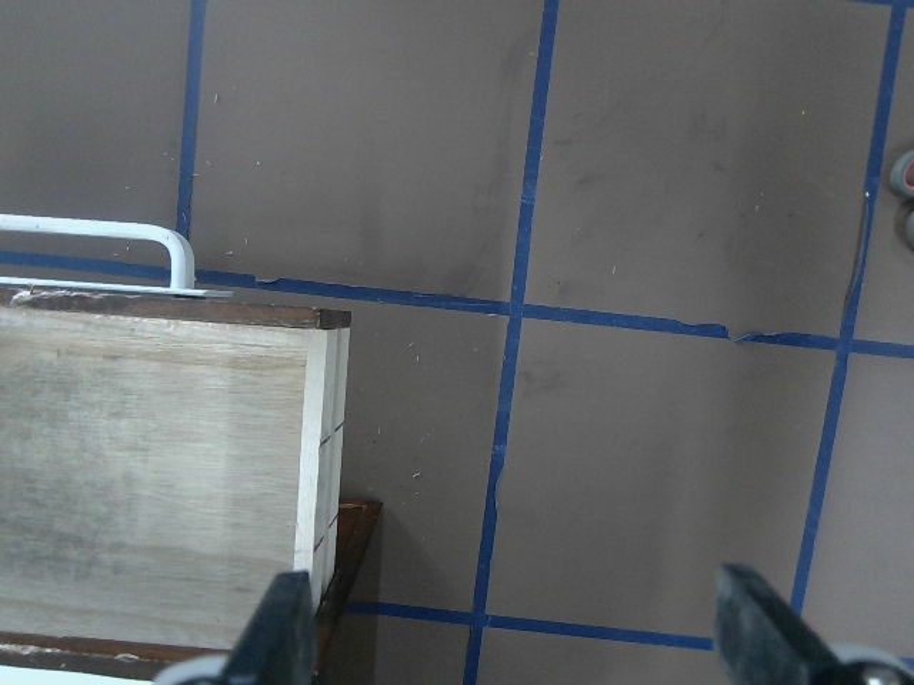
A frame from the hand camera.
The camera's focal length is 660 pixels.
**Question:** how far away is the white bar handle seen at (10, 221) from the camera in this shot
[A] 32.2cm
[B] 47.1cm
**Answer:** A

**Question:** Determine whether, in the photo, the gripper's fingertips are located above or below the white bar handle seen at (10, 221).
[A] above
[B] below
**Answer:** B

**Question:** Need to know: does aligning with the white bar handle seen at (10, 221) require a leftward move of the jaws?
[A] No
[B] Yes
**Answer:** B

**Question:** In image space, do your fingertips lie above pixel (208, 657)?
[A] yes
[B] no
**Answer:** A

